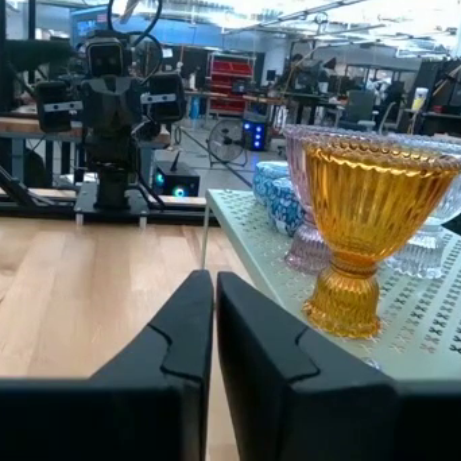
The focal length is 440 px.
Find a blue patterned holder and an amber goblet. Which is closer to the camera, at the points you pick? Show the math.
Blue patterned holder: pixel (272, 170), depth ≈ 42.8 cm
Amber goblet: pixel (376, 179), depth ≈ 18.3 cm
Compare the depths: 18.3 < 42.8
Answer: amber goblet
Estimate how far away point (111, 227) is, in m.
0.735
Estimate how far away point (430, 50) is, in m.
4.585
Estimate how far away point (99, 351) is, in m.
0.411
